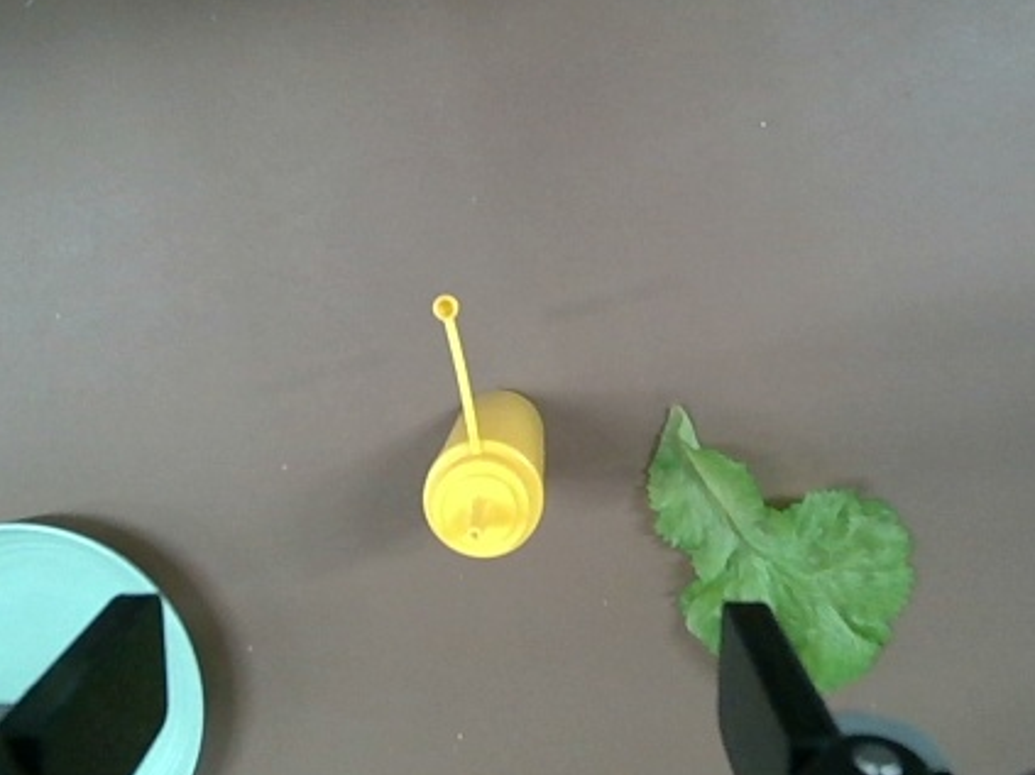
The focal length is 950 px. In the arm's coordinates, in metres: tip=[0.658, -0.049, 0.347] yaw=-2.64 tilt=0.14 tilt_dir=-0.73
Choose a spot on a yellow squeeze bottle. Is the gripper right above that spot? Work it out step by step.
Yellow squeeze bottle: at (483, 485)
Spot straight below the gripper: (511, 416)
Gap right in the picture ≈ -0.008 m
Gap up in the picture ≈ -0.017 m
Picture right, in the arm's axes = (cos(yaw), sin(yaw)) = (cos(-2.64), sin(-2.64)) = (-0.877, -0.481)
Picture up, in the arm's axes = (-sin(yaw), cos(yaw)) = (0.481, -0.877)
Move = gap right · picture right + gap up · picture up = -0.008 · (-0.877, -0.481) + (-0.017) · (0.481, -0.877) = (-0.001, 0.019) m
New position = tip + move = (0.658, -0.049) + (-0.001, 0.019) = (0.657, -0.030) m
Distance to move = √((-0.001)² + 0.019²) = 0.019 m
Lined up (within 0.02 m)? 0.019 < 0.02, so yes
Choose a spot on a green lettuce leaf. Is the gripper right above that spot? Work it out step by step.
Green lettuce leaf: at (786, 568)
Spot straight below the gripper: (511, 416)
Gap right in the picture ≈ 0.141 m
Gap up in the picture ≈ -0.091 m
Picture right, in the arm's axes = (cos(yaw), sin(yaw)) = (cos(-2.64), sin(-2.64)) = (-0.877, -0.481)
Picture up, in the arm's axes = (-sin(yaw), cos(yaw)) = (0.481, -0.877)
Move = gap right · picture right + gap up · picture up = 0.141 · (-0.877, -0.481) + (-0.091) · (0.481, -0.877) = (-0.167, 0.012) m
New position = tip + move = (0.658, -0.049) + (-0.167, 0.012) = (0.491, -0.037) m
Distance to move = √((-0.167)² + 0.012²) = 0.167 m
Lined up (within 0.02 m)? 0.167 ≥ 0.02, so no
